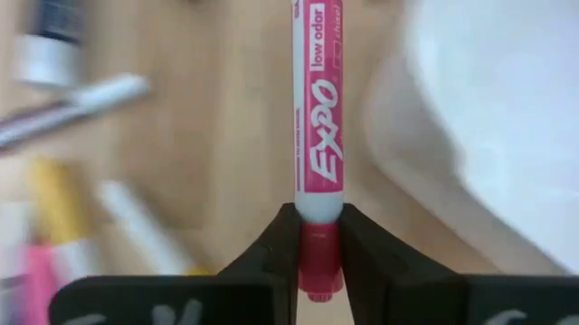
The distance from the fingertips to the pink marker located at (x=318, y=41) is 6 cm.
